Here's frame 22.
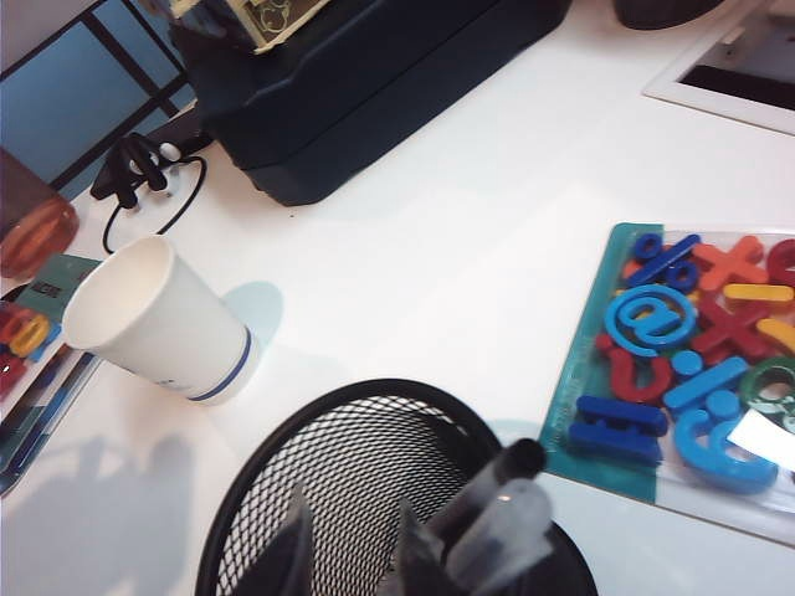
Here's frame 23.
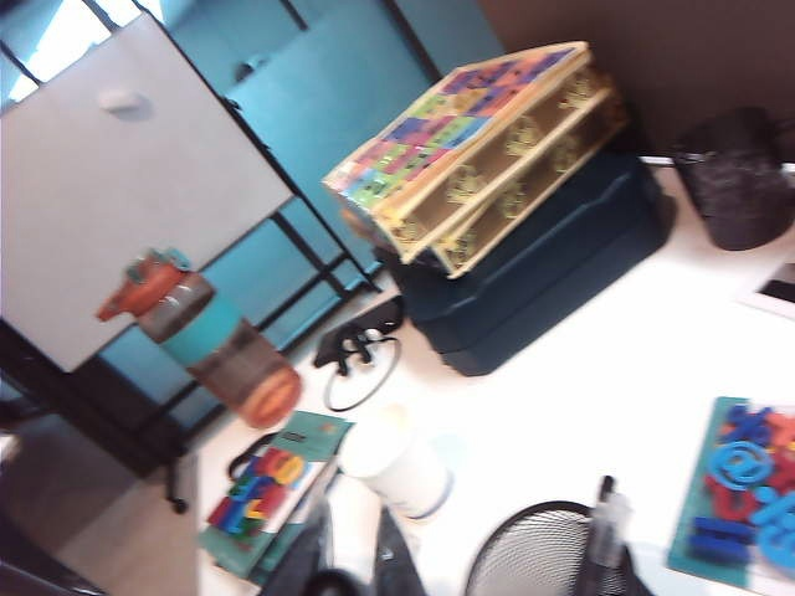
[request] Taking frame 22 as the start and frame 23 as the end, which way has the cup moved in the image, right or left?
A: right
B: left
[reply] A
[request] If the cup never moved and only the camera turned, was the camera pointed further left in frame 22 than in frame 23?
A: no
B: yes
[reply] A
